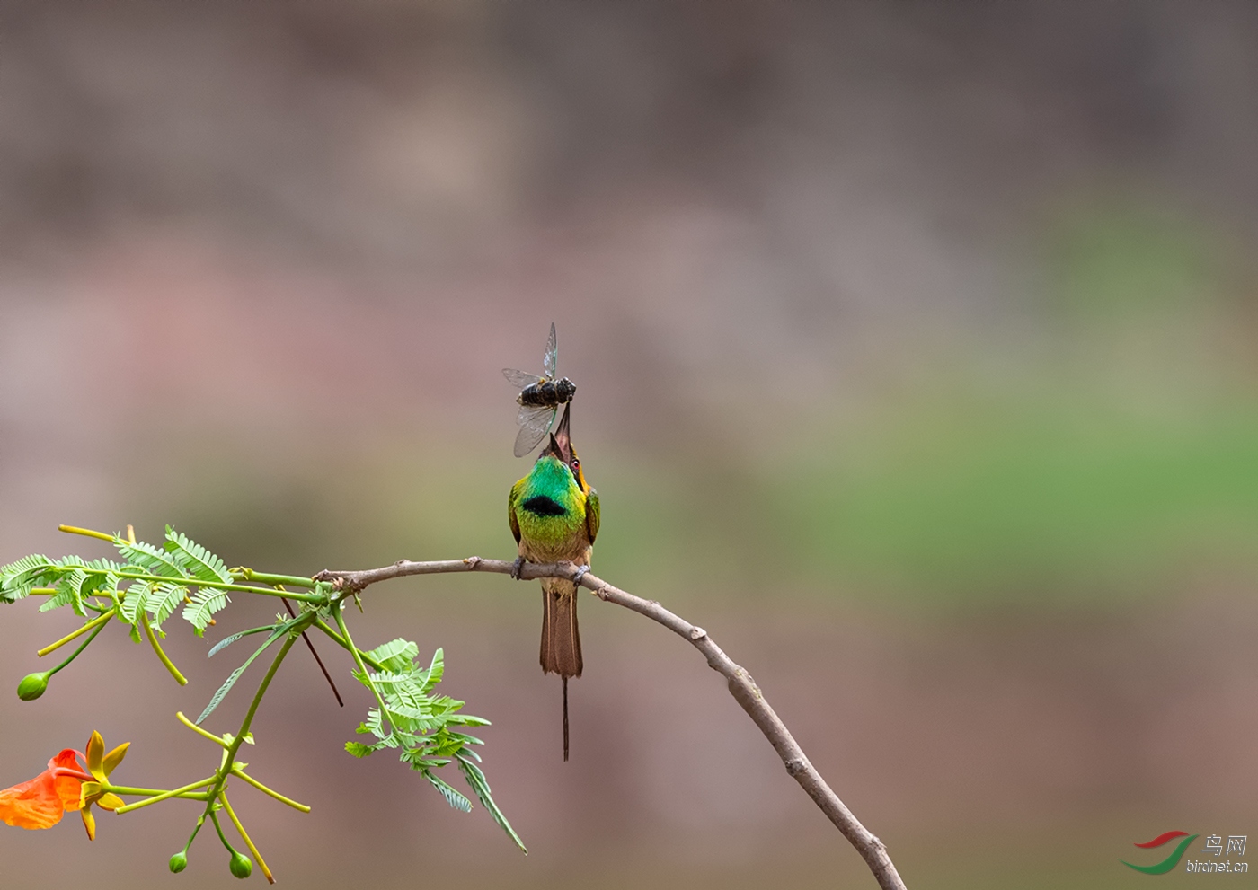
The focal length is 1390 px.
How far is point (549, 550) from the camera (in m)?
0.90
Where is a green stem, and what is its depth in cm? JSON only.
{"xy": [248, 720], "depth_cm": 73.0}
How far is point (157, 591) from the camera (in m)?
0.73
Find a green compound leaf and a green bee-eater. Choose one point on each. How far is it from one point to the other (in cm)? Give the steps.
Green compound leaf: at (423, 724), depth ≈ 75.1 cm
Green bee-eater: at (557, 538), depth ≈ 89.0 cm
Difference across the image ≈ 11.2 cm
Depth difference = 89.0 - 75.1 = 13.9 cm
Distance = √(difference across the image² + depth difference²) = √(11.2² + 13.9²) = 17.9 cm
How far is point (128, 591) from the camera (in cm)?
72.1
